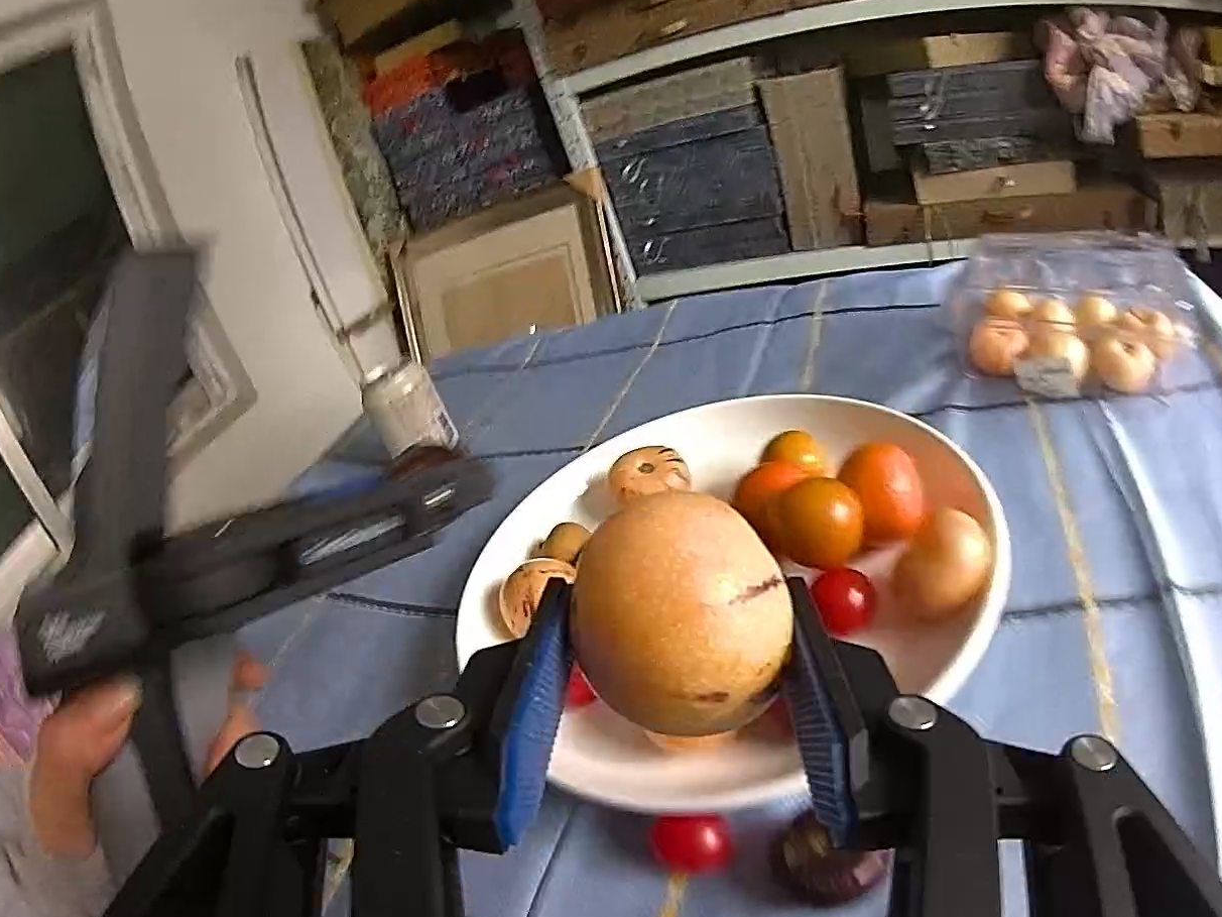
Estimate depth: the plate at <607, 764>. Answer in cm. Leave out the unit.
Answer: 21.8
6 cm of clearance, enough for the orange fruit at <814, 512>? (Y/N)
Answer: Y
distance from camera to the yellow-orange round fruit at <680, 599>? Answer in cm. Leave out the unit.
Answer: 9.5
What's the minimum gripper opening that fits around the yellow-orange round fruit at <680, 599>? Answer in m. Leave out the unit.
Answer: 0.037
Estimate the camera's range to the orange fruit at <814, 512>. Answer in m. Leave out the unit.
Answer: 0.245
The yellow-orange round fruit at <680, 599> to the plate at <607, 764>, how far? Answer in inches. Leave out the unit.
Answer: 6.3
